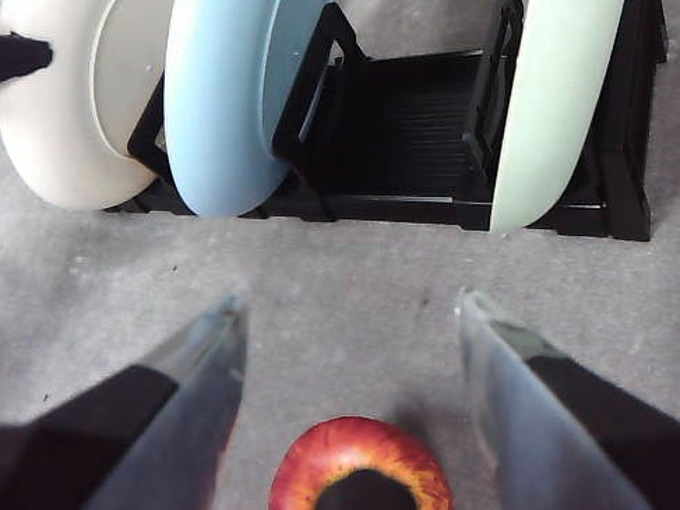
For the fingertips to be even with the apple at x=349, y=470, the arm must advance 7.1 cm.
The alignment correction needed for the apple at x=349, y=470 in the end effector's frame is 0.2 cm to the left and 11.7 cm down.
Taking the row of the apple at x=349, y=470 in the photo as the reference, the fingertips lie above it.
